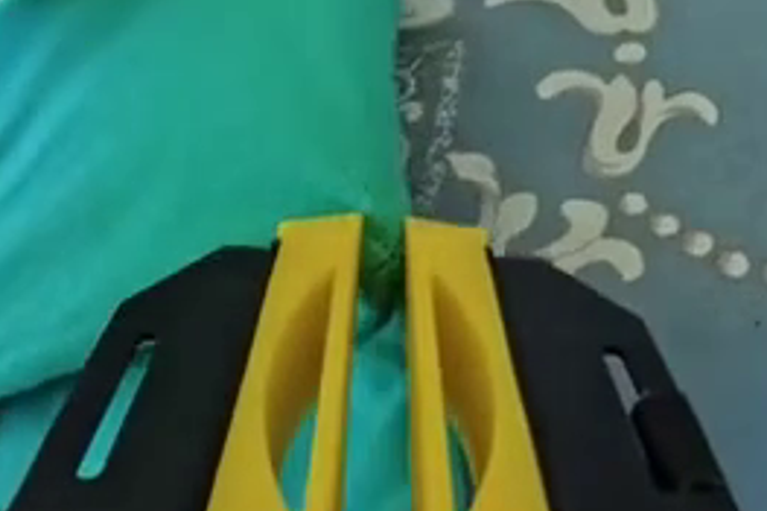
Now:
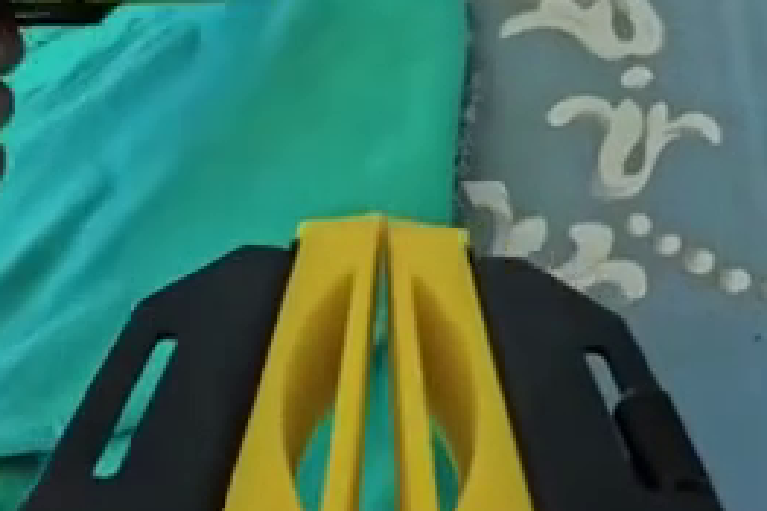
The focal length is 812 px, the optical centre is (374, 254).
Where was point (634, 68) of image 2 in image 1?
[627, 44]
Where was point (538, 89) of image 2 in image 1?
[526, 60]
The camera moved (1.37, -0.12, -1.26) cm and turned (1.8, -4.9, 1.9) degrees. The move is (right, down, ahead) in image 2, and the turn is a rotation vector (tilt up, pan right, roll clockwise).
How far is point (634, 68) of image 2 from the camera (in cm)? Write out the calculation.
In image 1: (627, 44)
Lens distortion: too large to triangulate
Estimated depth ≈ 25.1 cm
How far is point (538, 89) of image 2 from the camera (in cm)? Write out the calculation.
In image 1: (526, 60)
Lens distortion: small
Without the rotation = (526, 60) rotated by (-1.8, 4.9, -1.9) degrees = (592, 77)
Shift in x = 592 − 538 = 54 px
Pixels from centre = 592 − 374 = 218 px
Depth = (focal length × move right − pixels from centre × move ahead) ÷ shift = (812 × 1.37 − 218 × (-1.26)) ÷ 54 = (1112.44 − (-274.68)) ÷ 54 = 1387.12 ÷ 54 = 25.7 cm
